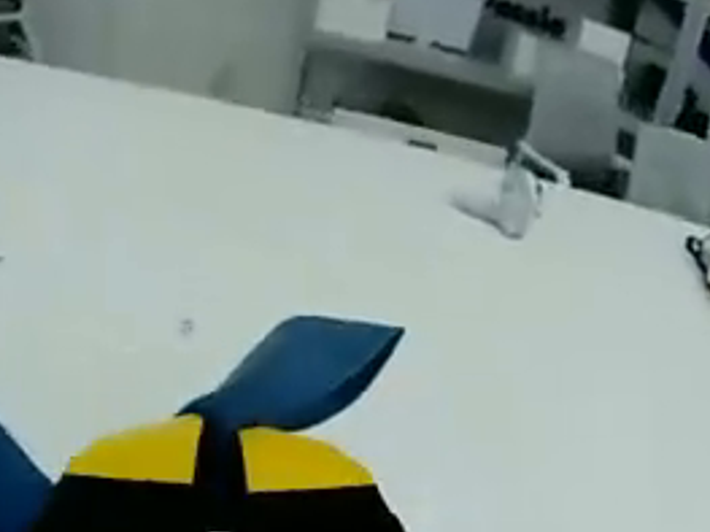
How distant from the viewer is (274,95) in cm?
261.4

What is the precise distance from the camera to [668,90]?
1.973 metres

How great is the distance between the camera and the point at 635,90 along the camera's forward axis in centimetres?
247.7

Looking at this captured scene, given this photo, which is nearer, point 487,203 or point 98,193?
point 98,193

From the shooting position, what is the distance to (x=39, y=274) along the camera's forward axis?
1.606 ft

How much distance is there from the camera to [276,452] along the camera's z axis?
10.6 centimetres

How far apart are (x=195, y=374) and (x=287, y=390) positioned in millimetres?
344

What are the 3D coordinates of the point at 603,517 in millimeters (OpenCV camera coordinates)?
(228, 224, 438)

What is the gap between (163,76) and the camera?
2.537 meters

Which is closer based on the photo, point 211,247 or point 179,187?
point 211,247

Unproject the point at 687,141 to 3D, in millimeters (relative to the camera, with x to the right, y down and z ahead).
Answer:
(783, -234, 1143)

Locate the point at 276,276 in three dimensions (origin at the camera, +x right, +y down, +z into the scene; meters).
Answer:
(-0.082, 0.012, 0.603)

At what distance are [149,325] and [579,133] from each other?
5.970 ft

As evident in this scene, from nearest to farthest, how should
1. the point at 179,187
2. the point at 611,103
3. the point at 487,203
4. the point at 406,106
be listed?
the point at 179,187
the point at 487,203
the point at 611,103
the point at 406,106

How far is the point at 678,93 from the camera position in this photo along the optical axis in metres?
1.975

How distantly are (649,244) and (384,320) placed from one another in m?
0.617

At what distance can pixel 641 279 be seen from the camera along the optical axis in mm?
823

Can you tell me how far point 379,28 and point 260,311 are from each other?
1653 mm

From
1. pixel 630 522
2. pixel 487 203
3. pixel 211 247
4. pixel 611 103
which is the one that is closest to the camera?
pixel 630 522

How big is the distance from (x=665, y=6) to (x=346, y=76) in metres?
1.668

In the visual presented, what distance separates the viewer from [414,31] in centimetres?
209.9

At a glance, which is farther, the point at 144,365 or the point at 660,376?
the point at 660,376

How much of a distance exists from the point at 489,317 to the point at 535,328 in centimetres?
6.1
